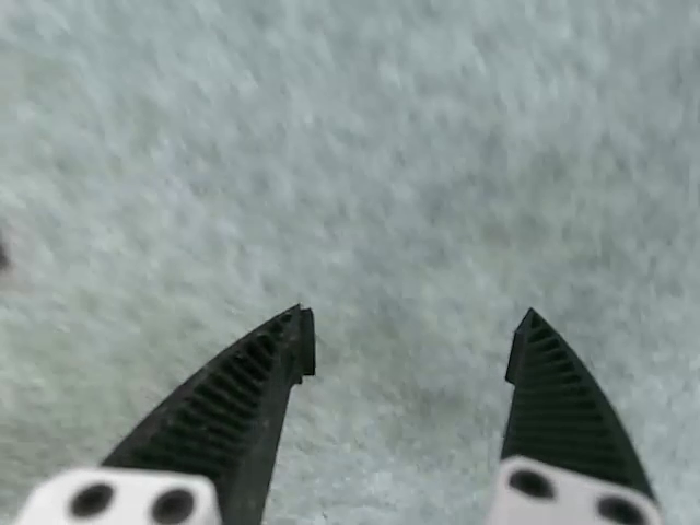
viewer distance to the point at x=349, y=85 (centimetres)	14.5
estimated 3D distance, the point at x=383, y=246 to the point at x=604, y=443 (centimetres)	9.6
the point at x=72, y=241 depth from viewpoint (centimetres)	16.5
